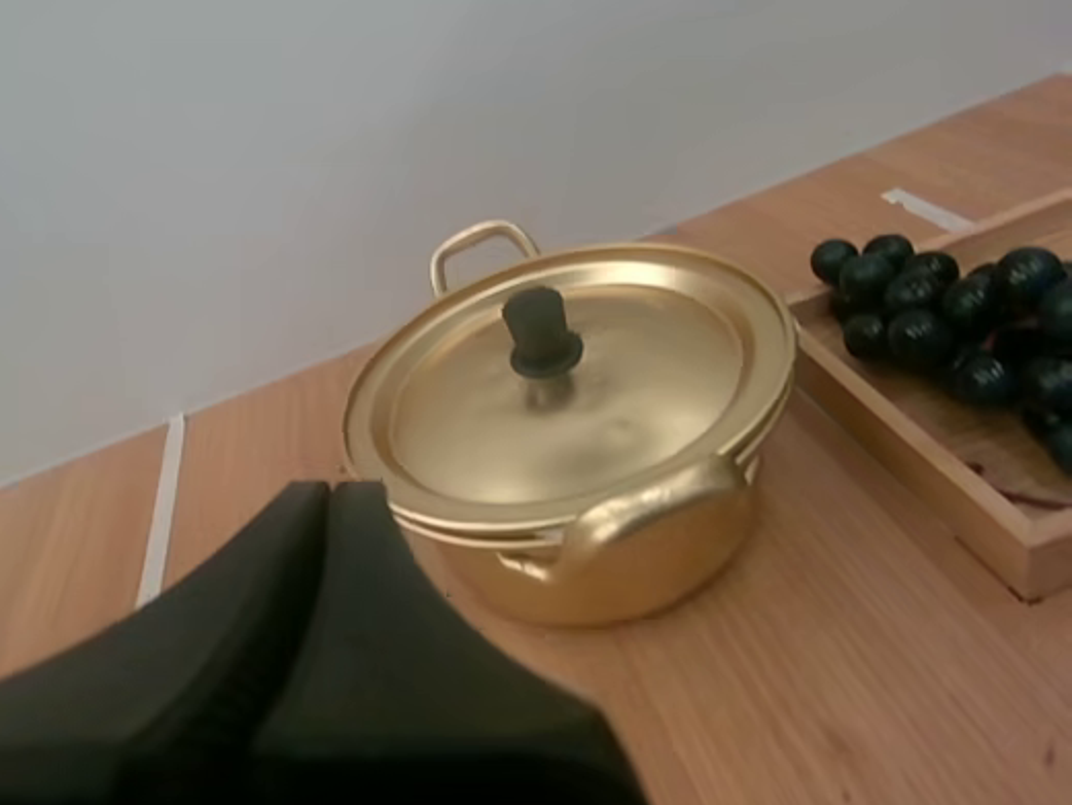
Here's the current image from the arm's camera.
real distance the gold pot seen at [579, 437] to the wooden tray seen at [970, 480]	5.0 in
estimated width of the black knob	0.8 in
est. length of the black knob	1.3 in
